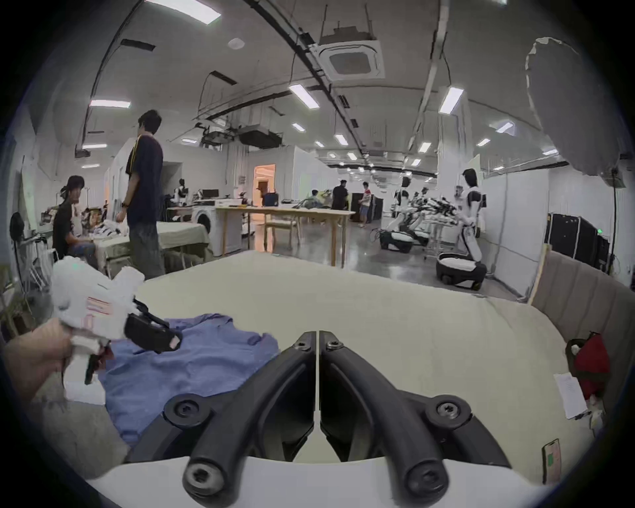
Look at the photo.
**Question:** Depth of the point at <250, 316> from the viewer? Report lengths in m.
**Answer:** 0.58

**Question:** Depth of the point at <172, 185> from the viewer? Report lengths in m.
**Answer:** 5.49

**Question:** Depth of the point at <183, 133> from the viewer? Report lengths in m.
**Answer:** 4.84

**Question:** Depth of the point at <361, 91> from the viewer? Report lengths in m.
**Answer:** 4.77

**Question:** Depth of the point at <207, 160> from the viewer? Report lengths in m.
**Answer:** 6.23

